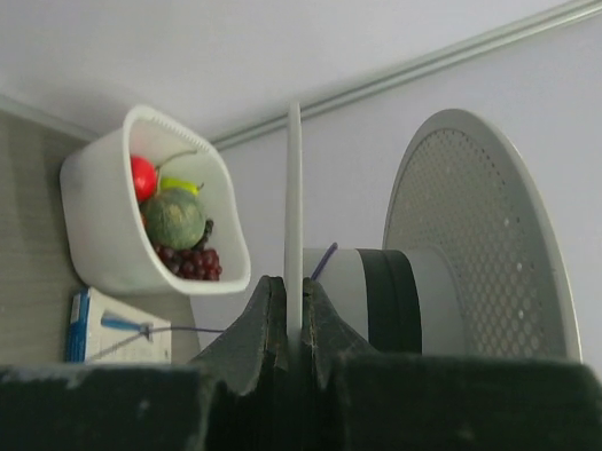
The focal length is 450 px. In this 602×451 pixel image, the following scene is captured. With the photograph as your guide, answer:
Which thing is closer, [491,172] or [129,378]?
[129,378]

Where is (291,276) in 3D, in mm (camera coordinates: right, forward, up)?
(-2, 111, -13)

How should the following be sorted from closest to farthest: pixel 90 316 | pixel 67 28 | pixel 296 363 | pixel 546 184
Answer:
pixel 296 363 < pixel 67 28 < pixel 90 316 < pixel 546 184

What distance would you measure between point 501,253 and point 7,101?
0.708 meters

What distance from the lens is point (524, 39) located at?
0.836m

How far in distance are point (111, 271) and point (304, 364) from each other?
61.0 centimetres

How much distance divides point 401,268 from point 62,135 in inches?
27.13

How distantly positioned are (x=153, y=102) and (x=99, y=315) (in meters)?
0.368

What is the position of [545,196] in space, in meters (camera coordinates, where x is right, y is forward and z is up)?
(0.445, 0.814, 0.053)

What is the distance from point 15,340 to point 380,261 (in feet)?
1.692

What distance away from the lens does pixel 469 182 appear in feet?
0.493

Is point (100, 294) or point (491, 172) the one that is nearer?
point (491, 172)

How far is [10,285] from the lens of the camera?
53.6 centimetres

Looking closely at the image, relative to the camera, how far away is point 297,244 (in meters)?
0.114

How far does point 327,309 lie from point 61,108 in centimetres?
73.8

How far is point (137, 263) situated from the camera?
599 millimetres

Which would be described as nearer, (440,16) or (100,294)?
(100,294)

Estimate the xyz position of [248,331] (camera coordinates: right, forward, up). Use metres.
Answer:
(-0.011, 0.093, -0.022)

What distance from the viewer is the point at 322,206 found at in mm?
922

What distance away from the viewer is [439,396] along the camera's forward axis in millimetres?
32

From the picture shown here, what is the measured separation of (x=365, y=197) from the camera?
2.956ft

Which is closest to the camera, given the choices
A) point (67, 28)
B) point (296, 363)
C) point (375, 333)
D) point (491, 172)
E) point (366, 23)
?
point (296, 363)

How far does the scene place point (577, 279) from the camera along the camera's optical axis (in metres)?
0.788
